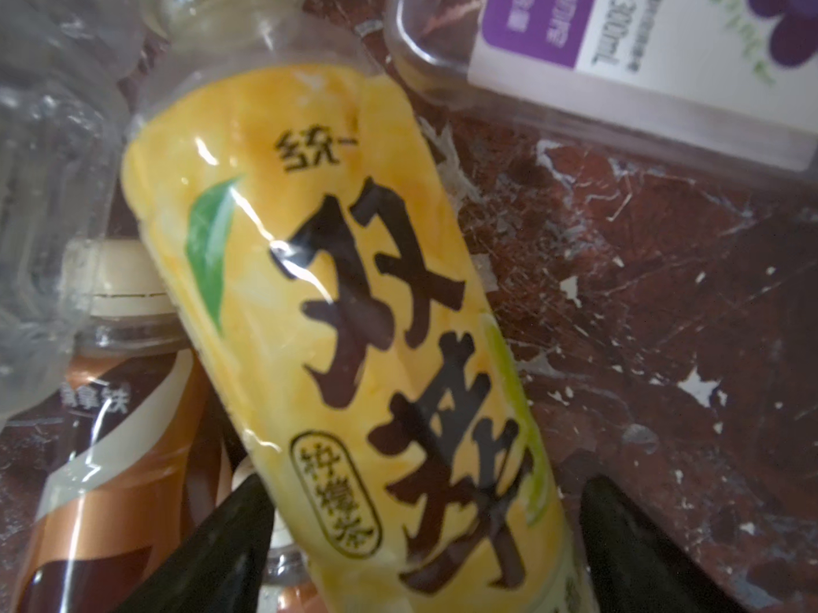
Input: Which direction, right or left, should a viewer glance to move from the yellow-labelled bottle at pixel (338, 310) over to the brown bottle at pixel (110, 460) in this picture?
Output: left
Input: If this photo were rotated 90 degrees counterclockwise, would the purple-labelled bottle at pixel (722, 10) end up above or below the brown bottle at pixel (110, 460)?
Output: above
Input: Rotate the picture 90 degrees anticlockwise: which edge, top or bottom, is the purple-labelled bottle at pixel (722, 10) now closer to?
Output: top
